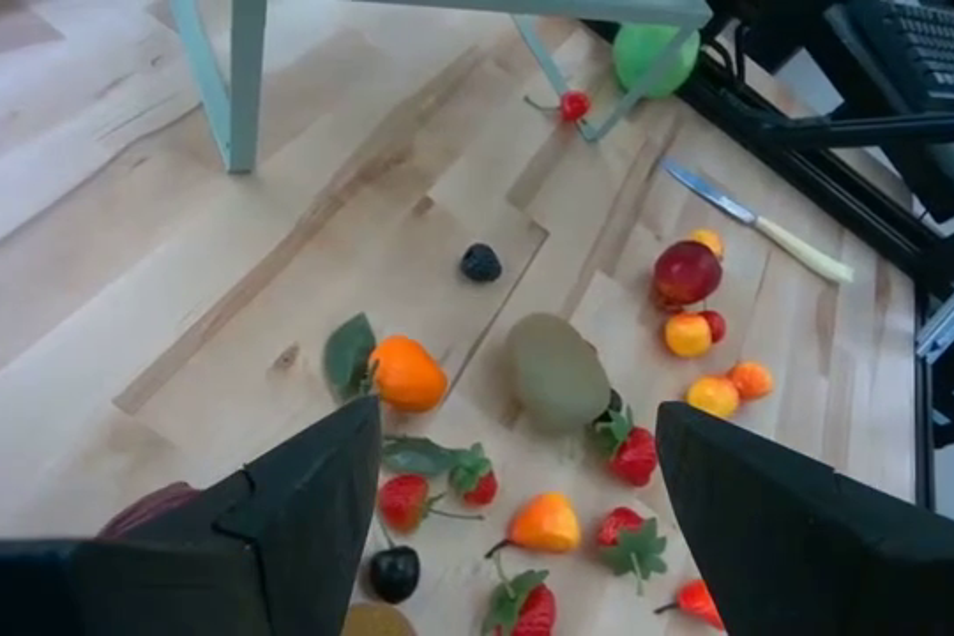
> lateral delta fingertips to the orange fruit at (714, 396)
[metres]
right: 0.153 metres
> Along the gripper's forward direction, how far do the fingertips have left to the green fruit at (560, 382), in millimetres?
193 millimetres
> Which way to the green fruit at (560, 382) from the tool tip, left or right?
right
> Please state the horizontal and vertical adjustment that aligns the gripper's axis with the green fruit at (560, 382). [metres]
right: 0.040 metres, down: 0.085 metres
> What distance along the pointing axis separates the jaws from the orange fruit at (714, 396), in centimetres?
24.7 centimetres
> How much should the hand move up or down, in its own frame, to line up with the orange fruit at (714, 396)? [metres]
down: 0.121 metres
